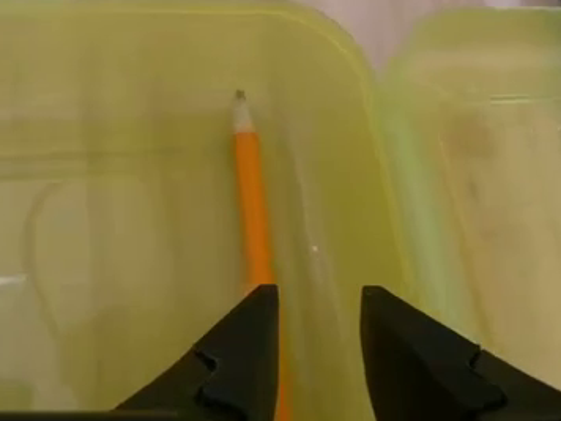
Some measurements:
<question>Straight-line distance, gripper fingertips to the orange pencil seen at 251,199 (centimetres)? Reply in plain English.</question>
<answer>Distance from the fingertips to the orange pencil seen at 251,199: 4.5 cm.</answer>
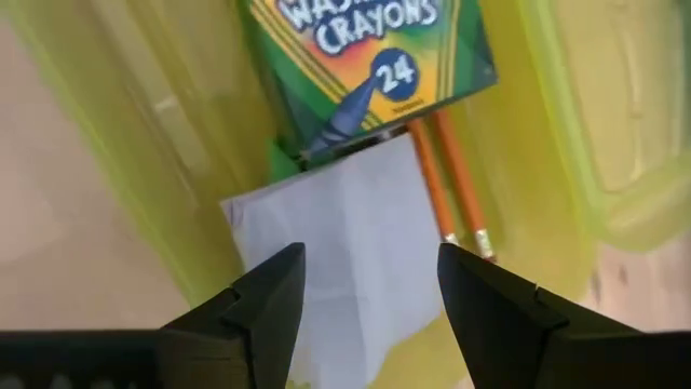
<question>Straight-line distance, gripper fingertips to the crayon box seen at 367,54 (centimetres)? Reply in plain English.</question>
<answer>Distance from the fingertips to the crayon box seen at 367,54: 6.0 cm.</answer>
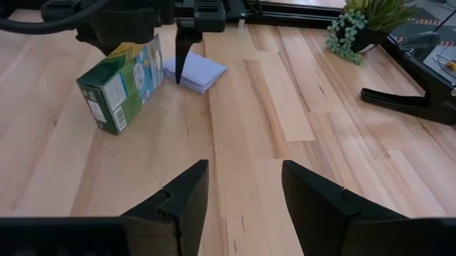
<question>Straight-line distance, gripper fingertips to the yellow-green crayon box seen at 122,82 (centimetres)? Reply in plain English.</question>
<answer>Distance from the fingertips to the yellow-green crayon box seen at 122,82: 19.3 cm.</answer>
